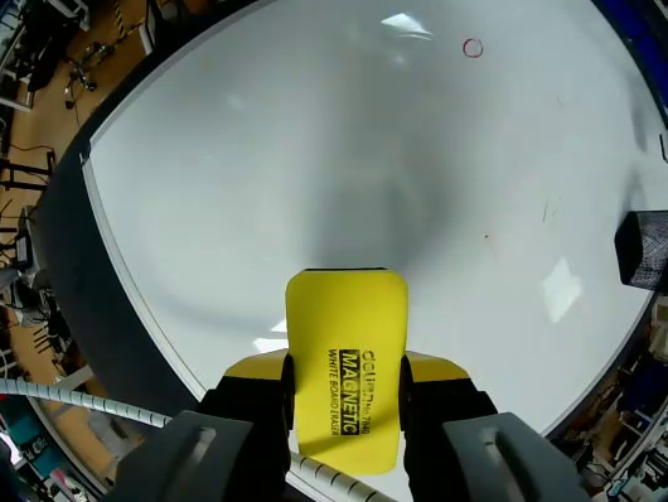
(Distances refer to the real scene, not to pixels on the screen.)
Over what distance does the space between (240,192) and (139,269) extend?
0.117m

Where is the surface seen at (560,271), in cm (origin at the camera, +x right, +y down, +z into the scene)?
(20.6, 2.2, 17.8)

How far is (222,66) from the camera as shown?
0.559 ft

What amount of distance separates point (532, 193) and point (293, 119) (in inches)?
7.94

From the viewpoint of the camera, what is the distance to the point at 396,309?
0.093m

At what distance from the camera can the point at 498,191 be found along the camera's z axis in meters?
0.174

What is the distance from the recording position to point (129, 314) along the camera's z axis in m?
0.188

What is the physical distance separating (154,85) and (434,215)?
27.6 centimetres

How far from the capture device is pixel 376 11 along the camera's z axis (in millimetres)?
163

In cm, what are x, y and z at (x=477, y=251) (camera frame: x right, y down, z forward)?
(10.6, 0.1, 17.8)

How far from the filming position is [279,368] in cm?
8.3

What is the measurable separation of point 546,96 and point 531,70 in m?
0.031

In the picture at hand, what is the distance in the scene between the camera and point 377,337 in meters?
0.092

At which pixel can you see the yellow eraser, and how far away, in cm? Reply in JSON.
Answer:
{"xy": [343, 334], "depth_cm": 9.3}

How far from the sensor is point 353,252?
0.180 meters
